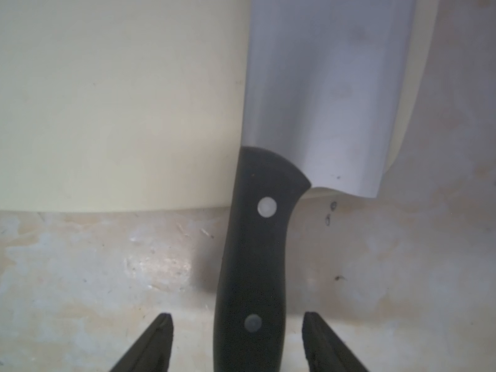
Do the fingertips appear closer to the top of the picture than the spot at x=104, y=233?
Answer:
No.
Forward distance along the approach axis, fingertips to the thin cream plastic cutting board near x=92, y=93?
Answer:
40mm more.
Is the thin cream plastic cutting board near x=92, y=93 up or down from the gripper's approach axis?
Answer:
Move up.
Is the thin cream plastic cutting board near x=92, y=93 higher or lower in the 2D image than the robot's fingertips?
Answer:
In the 2D image, the thin cream plastic cutting board near x=92, y=93 appears higher than the robot's fingertips.
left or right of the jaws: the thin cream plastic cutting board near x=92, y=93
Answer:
My answer: left.
